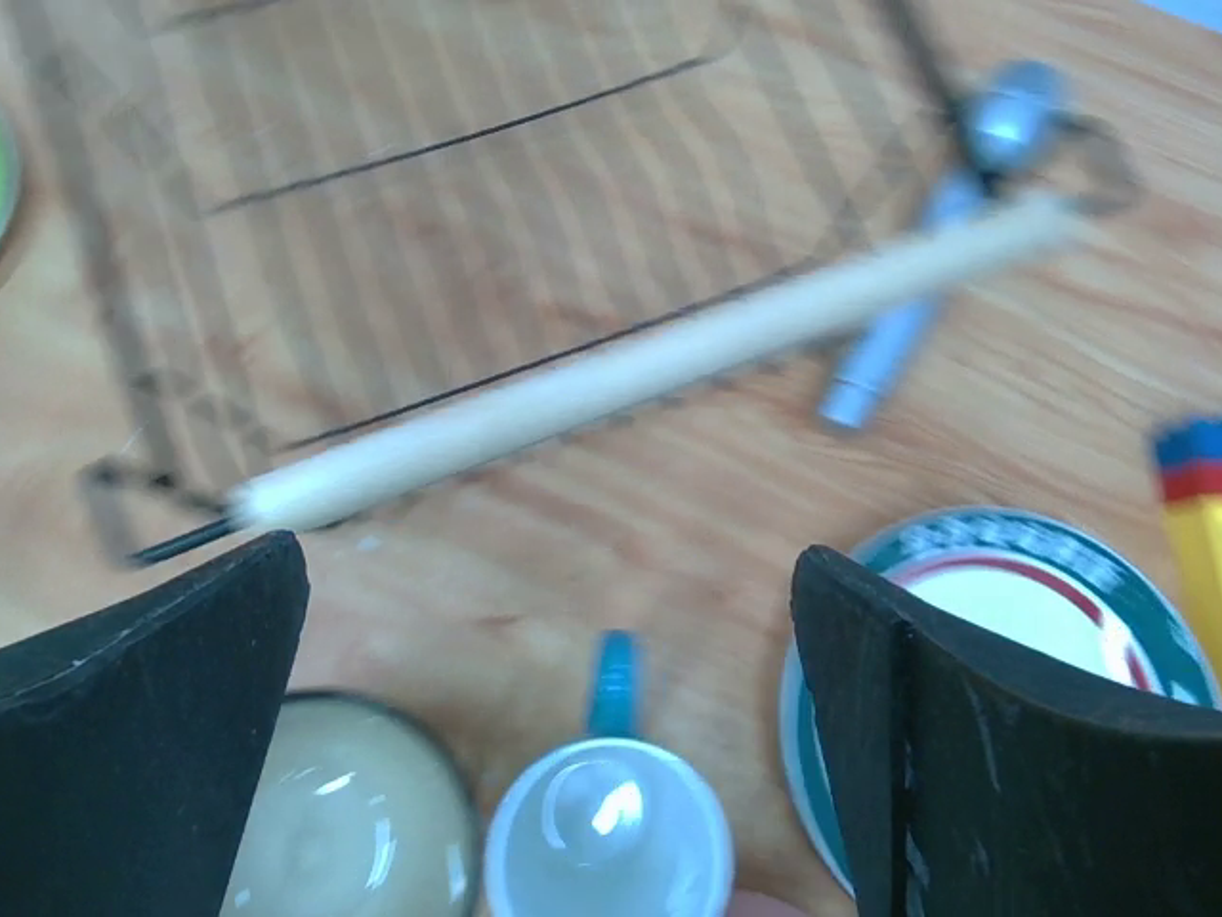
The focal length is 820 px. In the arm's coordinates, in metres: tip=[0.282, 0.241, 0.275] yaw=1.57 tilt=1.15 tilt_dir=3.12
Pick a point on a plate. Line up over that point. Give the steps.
Plate: pixel (999, 564)
Where the gripper would land: (548, 632)
Offset right in the picture ≈ 0.215 m
Offset up in the picture ≈ 0.029 m
Picture right, in the arm's axes = (cos(yaw), sin(yaw)) = (cos(1.57), sin(1.57)) = (0.001, 1.000)
Picture up, in the arm's axes = (-sin(yaw), cos(yaw)) = (-1.000, 0.001)
Move = offset right · picture right + offset up · picture up = 0.215 · (0.001, 1.000) + 0.029 · (-1.000, 0.001) = (-0.029, 0.215) m
New position = tip + move = (0.282, 0.241) + (-0.029, 0.215) = (0.253, 0.456) m
Length of the move = √((-0.029)² + 0.215²) = 0.217 m
Lined up before the move (within 0.02 m)? 0.217 ≥ 0.02, so no
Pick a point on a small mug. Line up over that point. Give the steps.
Small mug: pixel (606, 839)
Where the gripper would land: (548, 632)
Offset right in the picture ≈ 0.022 m
Offset up in the picture ≈ -0.081 m
Picture right, in the arm's axes = (cos(yaw), sin(yaw)) = (cos(1.57), sin(1.57)) = (0.001, 1.000)
Picture up, in the arm's axes = (-sin(yaw), cos(yaw)) = (-1.000, 0.001)
Move = offset right · picture right + offset up · picture up = 0.022 · (0.001, 1.000) + (-0.081) · (-1.000, 0.001) = (0.081, 0.022) m
New position = tip + move = (0.282, 0.241) + (0.081, 0.022) = (0.363, 0.263) m
Length of the move = √(0.081² + 0.022²) = 0.084 m
Lined up before the move (within 0.02 m)? 0.084 ≥ 0.02, so no
